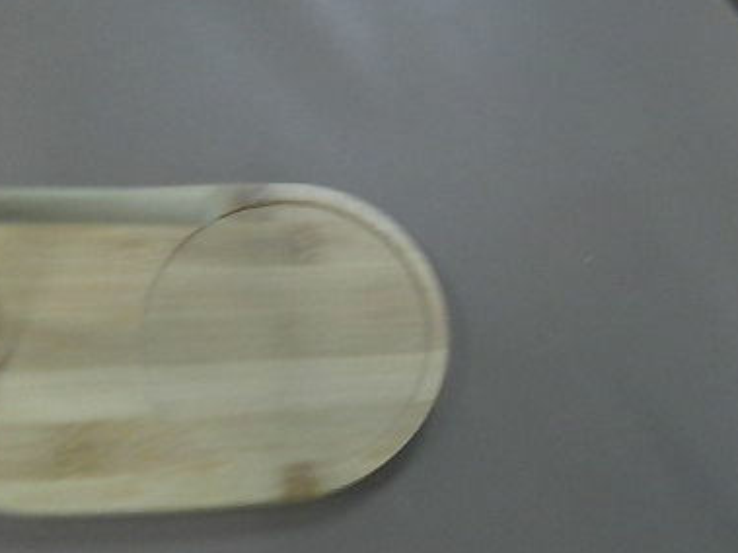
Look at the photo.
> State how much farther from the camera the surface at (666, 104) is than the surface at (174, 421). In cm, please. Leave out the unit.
11.2
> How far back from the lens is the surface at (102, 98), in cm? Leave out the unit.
42.5
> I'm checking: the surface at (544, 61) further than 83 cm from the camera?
No
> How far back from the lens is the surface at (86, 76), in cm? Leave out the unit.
42.8
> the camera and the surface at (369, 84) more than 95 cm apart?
No
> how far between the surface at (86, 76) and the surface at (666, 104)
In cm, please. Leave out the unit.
29.2
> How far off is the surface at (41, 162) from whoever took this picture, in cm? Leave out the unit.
40.8
